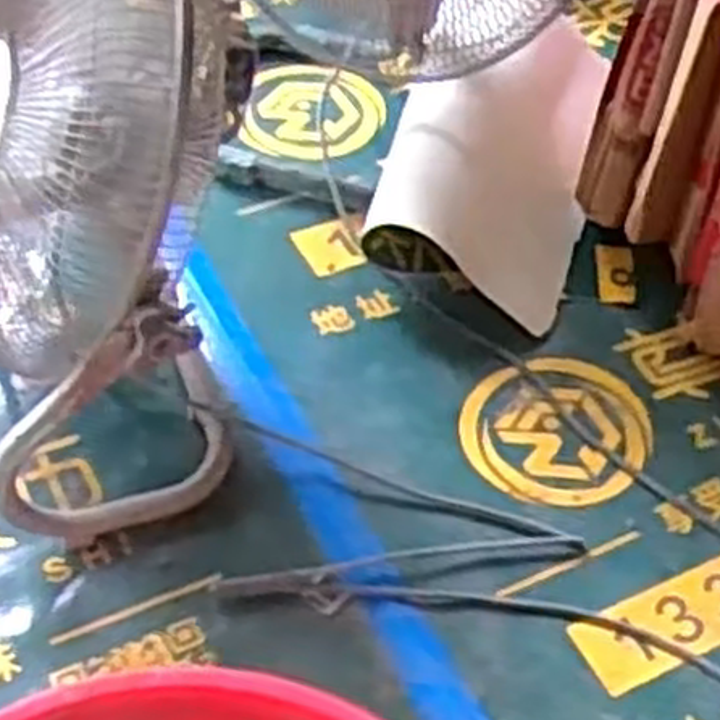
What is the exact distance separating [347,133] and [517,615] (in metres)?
0.589

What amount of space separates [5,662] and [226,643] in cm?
16.4

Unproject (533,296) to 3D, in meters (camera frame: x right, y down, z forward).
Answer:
(0.165, -0.060, 1.185)

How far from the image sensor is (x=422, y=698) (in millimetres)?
891

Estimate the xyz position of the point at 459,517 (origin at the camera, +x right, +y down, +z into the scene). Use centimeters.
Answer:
(8.2, 13.1, 102.0)

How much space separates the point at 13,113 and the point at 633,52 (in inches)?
21.13

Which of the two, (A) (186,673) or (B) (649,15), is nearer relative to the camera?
(A) (186,673)

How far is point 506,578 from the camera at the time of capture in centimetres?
98.0

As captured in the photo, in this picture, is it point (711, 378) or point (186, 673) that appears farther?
point (711, 378)

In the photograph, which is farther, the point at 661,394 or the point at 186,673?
the point at 661,394

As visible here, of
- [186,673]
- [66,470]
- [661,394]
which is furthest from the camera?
[661,394]

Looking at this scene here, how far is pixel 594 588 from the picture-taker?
98.2cm

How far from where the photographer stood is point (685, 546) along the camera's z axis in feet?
3.349

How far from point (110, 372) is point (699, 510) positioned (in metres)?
0.511

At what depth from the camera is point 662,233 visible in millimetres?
1167

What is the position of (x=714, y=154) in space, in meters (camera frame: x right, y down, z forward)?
(0.297, -0.172, 1.054)

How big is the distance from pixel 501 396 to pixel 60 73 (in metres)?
0.466

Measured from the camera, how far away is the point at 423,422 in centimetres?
109.3

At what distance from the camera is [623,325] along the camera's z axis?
118.1 cm

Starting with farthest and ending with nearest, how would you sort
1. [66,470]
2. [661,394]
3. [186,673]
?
[661,394] > [66,470] > [186,673]

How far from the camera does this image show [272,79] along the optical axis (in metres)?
1.380

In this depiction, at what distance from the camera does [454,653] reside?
92.6cm

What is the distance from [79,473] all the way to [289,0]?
69.5 centimetres
